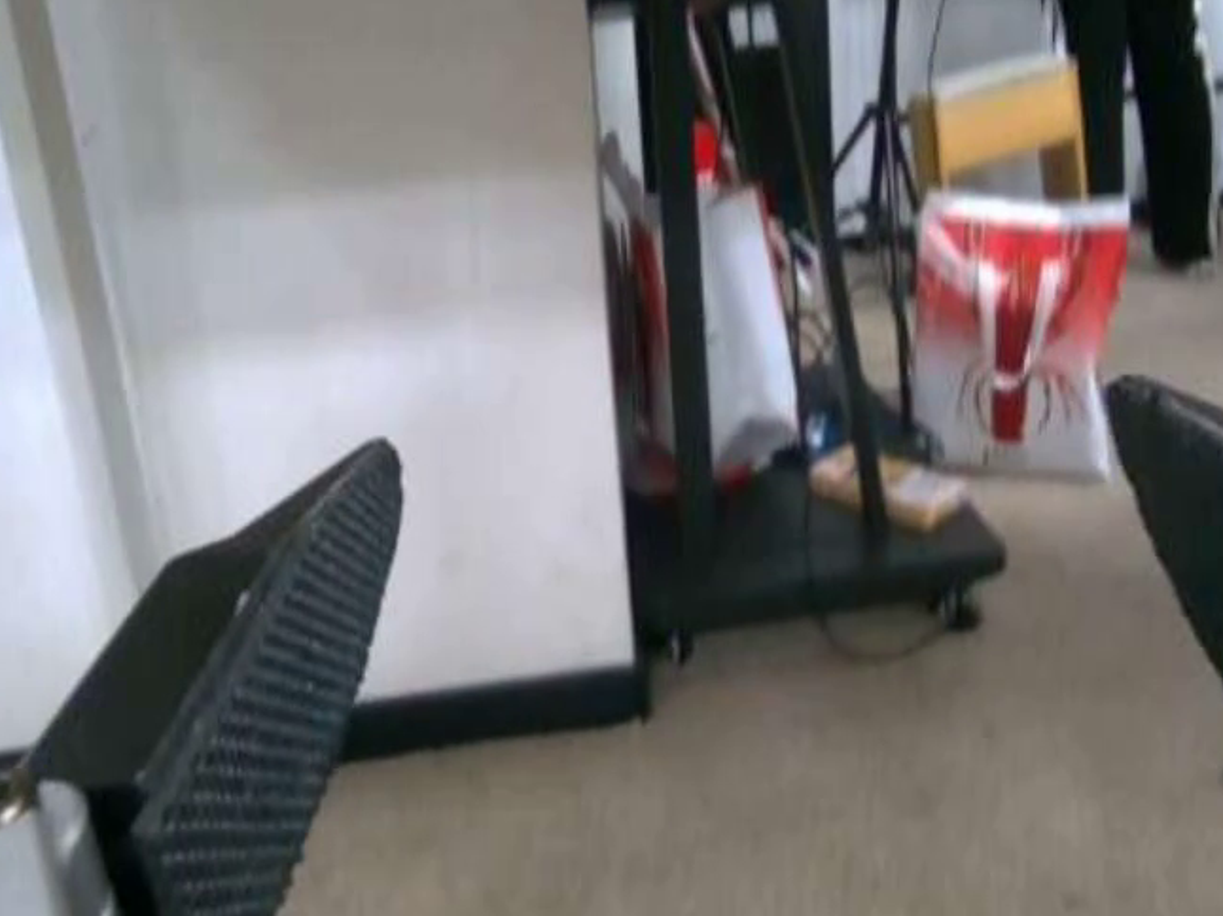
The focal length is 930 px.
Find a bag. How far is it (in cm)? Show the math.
Location: (1015, 277)
Opposite edges: (917, 324), (1102, 339)
Apparent span = √((1102 − 917)² + (339 − 324)²) = 186 px
Physical span ≈ 25.4 cm
Distance from the camera = focal length × physical span / apparent span = 930 × 25.4 / 186 = 127.0 cm
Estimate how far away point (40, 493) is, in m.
0.864
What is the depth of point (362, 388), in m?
0.868
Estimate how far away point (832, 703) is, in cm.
94.2
